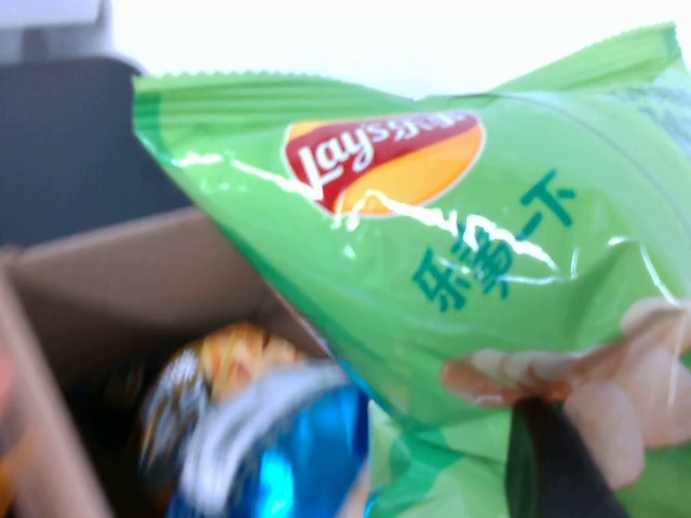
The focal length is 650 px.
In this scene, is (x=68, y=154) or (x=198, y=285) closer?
(x=198, y=285)

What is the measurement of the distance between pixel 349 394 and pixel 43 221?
0.302 meters

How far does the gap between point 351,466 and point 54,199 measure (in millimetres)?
337

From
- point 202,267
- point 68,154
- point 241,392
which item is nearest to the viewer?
point 241,392

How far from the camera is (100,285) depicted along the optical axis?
329 mm

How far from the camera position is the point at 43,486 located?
25.7 centimetres

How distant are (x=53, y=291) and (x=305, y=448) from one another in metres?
0.146

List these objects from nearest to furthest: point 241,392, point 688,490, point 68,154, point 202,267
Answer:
point 688,490 → point 241,392 → point 202,267 → point 68,154

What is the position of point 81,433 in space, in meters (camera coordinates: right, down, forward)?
(-0.147, 0.090, 0.372)

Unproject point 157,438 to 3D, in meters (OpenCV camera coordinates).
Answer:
(-0.087, 0.078, 0.309)

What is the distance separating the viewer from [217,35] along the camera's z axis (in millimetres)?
468

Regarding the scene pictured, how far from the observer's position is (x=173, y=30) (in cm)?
51.0

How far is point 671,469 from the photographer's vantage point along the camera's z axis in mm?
108

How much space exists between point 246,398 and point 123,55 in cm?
42.6

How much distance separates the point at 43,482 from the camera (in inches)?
10.07

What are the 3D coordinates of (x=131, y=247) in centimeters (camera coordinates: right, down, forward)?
(-10.5, -1.3, 32.7)

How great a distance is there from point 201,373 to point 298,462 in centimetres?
8.4

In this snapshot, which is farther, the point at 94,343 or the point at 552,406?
the point at 94,343

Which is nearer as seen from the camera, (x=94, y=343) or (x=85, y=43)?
(x=94, y=343)

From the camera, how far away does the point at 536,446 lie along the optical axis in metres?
0.098

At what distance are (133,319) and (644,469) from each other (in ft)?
1.038

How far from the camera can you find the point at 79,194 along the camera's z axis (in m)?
0.492

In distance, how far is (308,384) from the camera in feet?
0.910
